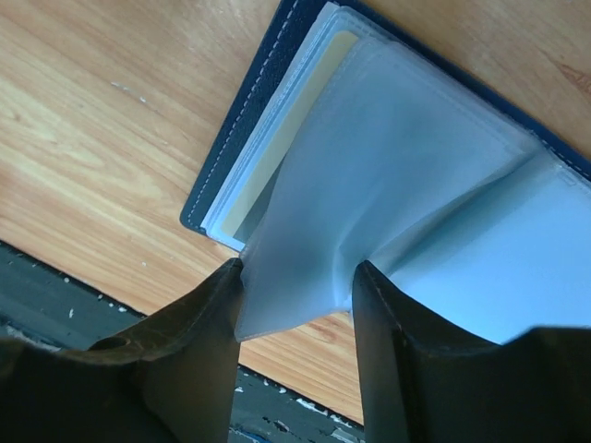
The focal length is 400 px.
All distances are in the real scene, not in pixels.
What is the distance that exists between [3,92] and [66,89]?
28mm

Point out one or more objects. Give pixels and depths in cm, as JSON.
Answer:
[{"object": "pale strip", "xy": [297, 120], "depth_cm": 12.8}, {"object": "worktop", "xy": [48, 111], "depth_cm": 14.6}, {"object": "card holder", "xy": [274, 92], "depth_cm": 12.5}]

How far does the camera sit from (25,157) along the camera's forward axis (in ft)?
0.532

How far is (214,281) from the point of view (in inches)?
4.51

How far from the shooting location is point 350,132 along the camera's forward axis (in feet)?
0.387

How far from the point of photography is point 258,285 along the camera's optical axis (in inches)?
5.51

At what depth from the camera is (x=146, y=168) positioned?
0.503ft

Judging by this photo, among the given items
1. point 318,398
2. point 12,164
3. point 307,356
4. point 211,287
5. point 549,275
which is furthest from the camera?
point 318,398

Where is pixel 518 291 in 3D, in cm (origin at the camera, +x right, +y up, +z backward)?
(8.4, -2.6, -14.7)

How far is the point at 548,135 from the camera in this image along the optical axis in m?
0.116

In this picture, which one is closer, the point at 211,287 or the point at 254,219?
the point at 211,287

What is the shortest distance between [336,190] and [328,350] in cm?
10.5

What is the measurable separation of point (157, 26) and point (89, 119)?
0.048 meters

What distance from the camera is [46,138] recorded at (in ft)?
0.506

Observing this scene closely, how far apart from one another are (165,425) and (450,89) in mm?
106

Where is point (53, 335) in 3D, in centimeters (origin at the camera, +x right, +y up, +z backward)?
(-14.6, -6.9, -23.8)

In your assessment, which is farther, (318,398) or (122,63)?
(318,398)

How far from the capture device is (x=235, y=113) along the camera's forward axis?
0.132m
